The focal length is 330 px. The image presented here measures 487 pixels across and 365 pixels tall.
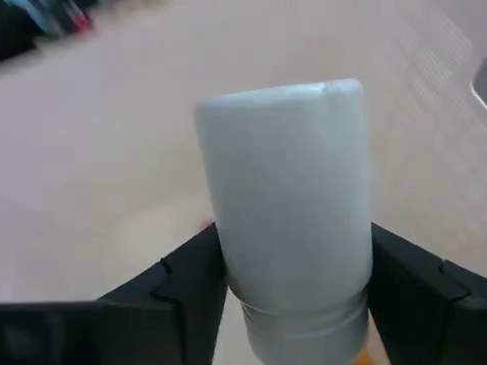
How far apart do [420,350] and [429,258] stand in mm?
20

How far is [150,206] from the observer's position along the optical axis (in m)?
0.294

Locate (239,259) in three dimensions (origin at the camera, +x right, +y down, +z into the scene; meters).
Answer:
(-0.001, 0.020, 0.083)

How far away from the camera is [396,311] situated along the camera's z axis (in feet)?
0.250

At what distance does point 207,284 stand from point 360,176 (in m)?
0.044

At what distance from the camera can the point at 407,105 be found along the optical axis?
10.29 inches

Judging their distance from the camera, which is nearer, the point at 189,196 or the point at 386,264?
the point at 386,264

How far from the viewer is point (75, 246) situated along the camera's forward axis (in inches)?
10.66

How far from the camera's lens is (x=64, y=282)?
0.272 metres

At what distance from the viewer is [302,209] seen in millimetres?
74

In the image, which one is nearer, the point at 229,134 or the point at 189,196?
the point at 229,134

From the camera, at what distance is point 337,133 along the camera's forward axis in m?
0.072

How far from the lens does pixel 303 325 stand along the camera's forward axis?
0.082m

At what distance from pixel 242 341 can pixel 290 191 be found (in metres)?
0.282

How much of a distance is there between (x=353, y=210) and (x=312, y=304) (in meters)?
0.025

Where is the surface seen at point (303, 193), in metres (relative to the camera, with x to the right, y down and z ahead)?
(0.014, 0.002, 0.073)

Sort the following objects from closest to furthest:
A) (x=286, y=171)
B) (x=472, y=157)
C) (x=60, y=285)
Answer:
(x=286, y=171)
(x=472, y=157)
(x=60, y=285)

